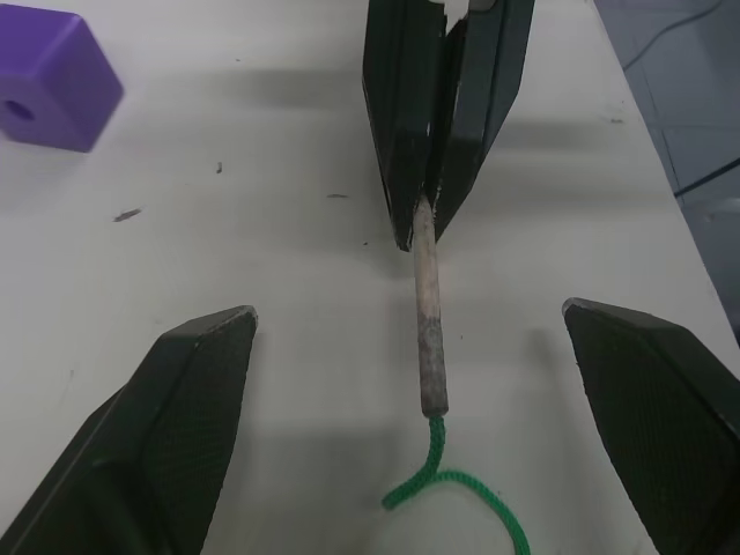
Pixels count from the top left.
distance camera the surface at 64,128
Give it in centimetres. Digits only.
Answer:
14
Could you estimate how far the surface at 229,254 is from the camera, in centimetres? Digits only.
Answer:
13
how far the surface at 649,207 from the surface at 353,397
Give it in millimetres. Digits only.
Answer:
108
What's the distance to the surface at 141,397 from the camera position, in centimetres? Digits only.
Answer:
6
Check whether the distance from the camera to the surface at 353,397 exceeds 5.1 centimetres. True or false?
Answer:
true
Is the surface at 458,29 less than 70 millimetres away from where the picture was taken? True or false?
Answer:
false
